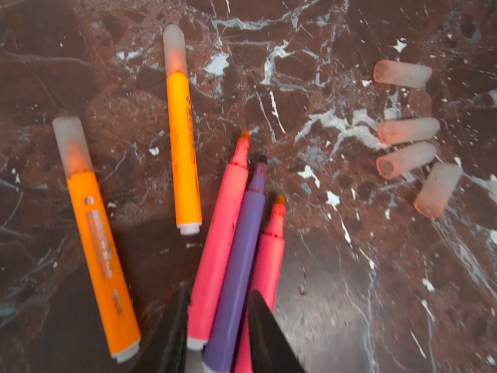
- If this photo were flipped vertically, top to bottom, would the purple pen @ x=220, y=347 be on the right or left side of the pale translucent cap @ x=69, y=134?
- Right.
- If you reflected this image in a mirror held along its side edge, would the reflection show the purple pen @ x=220, y=347 to the right or left of the pale translucent cap @ x=69, y=134?
- Left.
- If this image were a map with north pointing up, which of the orange pen @ x=110, y=288 or the purple pen @ x=220, y=347 would lie further north?
- The orange pen.
